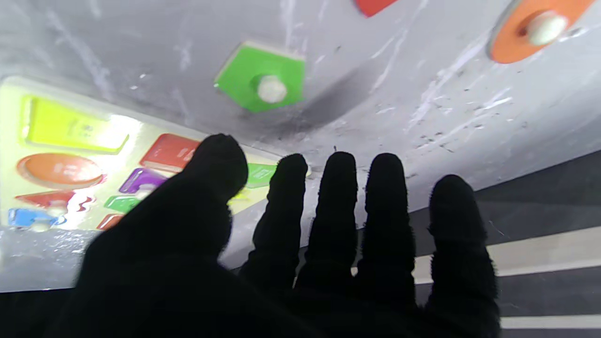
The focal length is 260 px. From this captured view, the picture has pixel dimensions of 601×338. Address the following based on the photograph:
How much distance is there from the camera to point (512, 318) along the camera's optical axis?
0.32 meters

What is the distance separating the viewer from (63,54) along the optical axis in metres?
0.10

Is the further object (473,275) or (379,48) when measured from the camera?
(379,48)

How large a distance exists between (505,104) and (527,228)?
0.23m

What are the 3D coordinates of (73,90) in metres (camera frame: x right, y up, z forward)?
(-0.105, 0.034, 0.116)

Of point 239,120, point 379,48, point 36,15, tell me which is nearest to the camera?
point 36,15

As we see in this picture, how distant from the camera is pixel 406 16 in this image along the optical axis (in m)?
0.11

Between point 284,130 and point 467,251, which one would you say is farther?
point 284,130

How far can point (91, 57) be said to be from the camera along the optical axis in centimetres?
10.3

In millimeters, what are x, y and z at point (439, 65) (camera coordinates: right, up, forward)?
(73, 54, 137)

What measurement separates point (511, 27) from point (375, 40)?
0.214ft

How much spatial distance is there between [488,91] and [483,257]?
11.7cm

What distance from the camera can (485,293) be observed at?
0.308 ft

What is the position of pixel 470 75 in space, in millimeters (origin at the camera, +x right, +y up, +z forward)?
(98, 52, 148)

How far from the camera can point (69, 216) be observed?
24.2 cm

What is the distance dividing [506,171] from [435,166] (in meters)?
0.12

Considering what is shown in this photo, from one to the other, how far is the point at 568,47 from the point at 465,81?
0.176ft

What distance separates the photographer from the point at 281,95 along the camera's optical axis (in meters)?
0.14

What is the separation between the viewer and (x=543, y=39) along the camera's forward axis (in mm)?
115

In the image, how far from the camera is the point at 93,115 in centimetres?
12.8

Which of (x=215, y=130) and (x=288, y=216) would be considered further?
(x=215, y=130)

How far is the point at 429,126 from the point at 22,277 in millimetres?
740

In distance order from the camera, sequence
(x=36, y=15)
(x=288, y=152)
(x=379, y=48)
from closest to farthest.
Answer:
(x=36, y=15)
(x=379, y=48)
(x=288, y=152)
